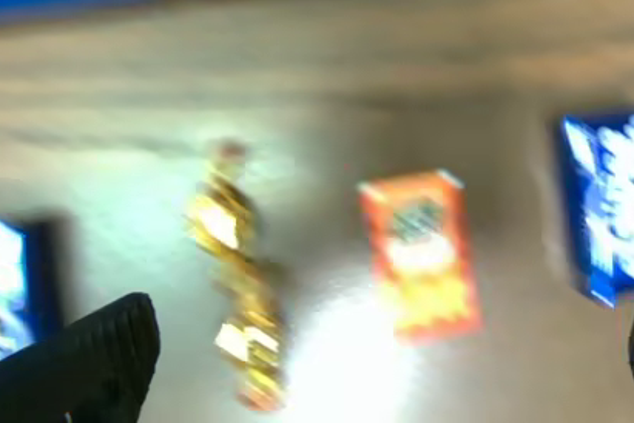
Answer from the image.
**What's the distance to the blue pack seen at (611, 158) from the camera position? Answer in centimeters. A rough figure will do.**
21

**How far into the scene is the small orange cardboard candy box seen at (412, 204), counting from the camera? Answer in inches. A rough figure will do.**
8

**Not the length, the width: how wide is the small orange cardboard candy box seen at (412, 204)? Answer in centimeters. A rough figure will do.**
4

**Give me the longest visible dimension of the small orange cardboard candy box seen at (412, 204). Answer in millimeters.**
73

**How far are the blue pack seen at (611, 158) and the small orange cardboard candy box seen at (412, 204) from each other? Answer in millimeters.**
85

